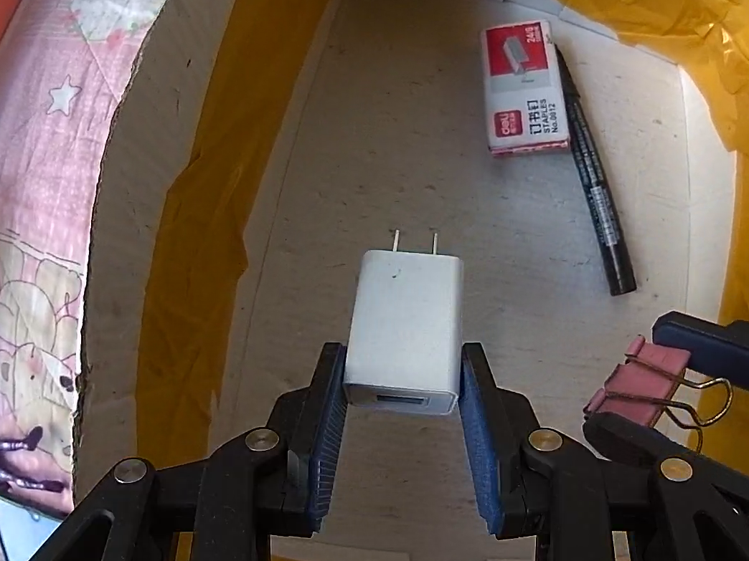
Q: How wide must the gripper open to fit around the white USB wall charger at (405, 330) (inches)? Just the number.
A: 1
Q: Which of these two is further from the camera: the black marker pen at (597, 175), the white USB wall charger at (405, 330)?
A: black marker pen
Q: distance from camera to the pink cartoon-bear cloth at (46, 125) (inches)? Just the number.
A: 8
